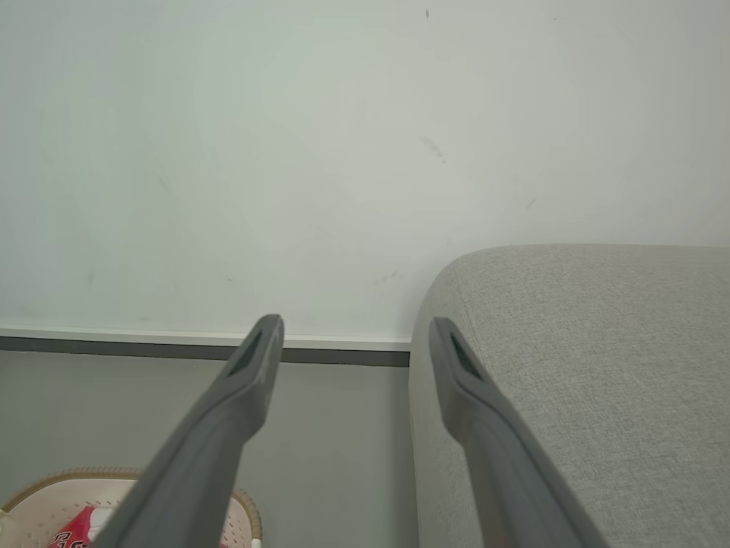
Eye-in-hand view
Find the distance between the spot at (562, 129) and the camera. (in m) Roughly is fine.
0.54 m

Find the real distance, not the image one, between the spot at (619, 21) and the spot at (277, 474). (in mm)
788 mm

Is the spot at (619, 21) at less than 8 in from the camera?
nope

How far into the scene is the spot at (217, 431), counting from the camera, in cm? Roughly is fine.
7 cm

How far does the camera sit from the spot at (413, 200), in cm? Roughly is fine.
61 cm

